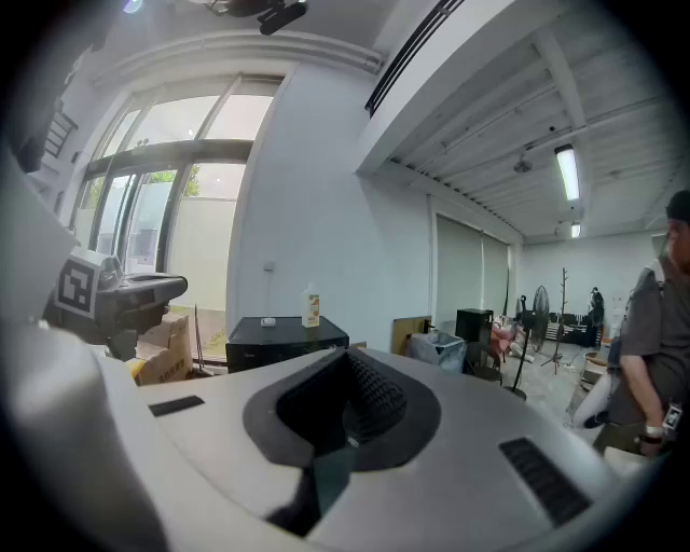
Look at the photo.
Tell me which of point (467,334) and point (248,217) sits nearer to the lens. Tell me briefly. Between point (248,217) and point (467,334), the nearer to the camera turns out to be point (248,217).
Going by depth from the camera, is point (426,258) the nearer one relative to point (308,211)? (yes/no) No.
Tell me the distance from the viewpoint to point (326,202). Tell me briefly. From the lens, point (326,202) is about 1.66 m away.
